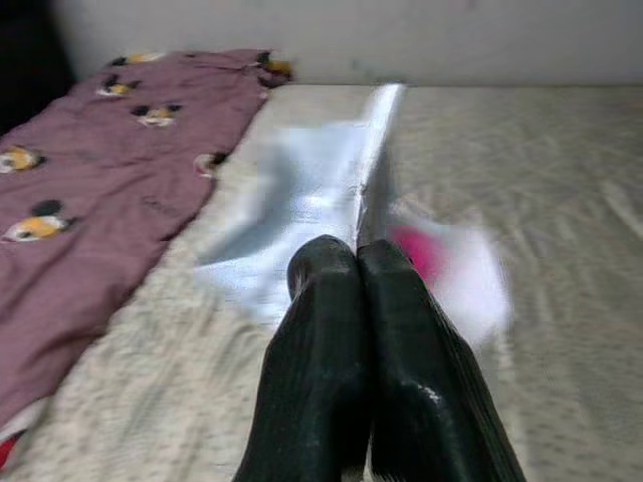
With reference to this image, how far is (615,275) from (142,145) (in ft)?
3.075

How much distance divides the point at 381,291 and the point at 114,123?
1.116 metres

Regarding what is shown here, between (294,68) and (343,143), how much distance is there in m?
1.209

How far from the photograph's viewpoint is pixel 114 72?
1.212m

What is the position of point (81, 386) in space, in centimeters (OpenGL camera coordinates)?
(-29.0, -17.7, -49.8)

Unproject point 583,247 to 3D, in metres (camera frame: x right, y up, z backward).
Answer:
(0.407, -0.012, -0.635)

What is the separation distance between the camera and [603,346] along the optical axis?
498mm

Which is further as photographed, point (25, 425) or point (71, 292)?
point (71, 292)

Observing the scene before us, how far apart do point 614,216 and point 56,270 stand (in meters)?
0.905

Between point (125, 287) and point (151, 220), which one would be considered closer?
point (125, 287)

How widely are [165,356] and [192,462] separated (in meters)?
0.145

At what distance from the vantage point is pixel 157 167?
0.858 meters

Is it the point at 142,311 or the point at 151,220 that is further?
the point at 151,220

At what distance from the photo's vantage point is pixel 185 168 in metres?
0.845

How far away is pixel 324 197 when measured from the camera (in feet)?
0.434

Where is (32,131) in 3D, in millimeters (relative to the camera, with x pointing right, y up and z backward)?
(-711, 269, -1012)

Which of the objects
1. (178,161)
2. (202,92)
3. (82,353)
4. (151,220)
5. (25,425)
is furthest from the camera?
(202,92)

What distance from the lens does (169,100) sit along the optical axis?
1092mm

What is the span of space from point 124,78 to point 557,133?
1153mm

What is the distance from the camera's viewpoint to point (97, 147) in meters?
0.931

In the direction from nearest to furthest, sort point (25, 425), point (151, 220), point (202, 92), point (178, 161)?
point (25, 425), point (151, 220), point (178, 161), point (202, 92)

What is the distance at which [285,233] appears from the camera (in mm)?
150

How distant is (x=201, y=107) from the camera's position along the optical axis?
3.487ft
